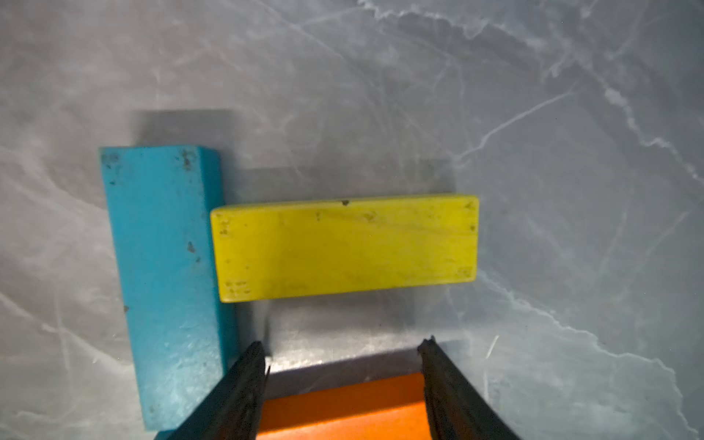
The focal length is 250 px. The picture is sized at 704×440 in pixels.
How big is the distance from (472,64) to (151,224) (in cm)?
12.4

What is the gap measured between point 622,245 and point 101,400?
0.231 metres

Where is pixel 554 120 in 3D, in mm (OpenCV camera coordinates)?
(86, -36, 101)

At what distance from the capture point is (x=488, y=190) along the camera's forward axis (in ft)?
0.334

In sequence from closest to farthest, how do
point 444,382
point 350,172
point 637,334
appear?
point 444,382 → point 350,172 → point 637,334

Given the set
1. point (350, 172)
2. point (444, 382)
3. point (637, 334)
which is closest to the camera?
point (444, 382)

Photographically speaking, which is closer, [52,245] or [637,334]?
[52,245]

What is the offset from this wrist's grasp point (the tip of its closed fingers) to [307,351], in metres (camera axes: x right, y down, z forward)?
(-0.016, 0.003, 0.009)

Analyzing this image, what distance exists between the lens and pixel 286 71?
0.089 metres

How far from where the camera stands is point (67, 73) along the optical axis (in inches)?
3.25

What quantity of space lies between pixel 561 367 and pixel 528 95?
4.64 inches

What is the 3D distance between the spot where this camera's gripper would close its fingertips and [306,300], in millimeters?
25

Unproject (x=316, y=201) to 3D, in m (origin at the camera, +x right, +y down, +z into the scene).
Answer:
(-0.011, -0.005, 0.094)

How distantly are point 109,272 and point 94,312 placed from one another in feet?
0.054

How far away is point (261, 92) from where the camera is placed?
0.291 ft

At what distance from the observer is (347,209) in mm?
82

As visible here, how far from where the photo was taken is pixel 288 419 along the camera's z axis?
96 mm

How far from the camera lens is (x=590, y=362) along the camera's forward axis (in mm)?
119

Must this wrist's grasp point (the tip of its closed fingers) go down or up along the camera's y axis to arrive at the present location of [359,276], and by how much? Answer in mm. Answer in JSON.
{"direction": "up", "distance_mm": 31}

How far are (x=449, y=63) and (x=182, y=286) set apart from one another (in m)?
0.121

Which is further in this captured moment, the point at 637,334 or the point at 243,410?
the point at 637,334

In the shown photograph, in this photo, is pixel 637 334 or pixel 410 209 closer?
pixel 410 209

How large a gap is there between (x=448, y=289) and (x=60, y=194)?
0.152 metres

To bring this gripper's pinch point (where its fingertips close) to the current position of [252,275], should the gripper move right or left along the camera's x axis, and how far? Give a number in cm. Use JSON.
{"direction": "left", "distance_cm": 3.1}

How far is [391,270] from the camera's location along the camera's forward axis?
0.087 m

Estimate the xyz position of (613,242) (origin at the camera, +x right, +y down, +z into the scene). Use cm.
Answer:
(12.2, 1.2, 11.1)

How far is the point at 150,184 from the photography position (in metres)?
0.075
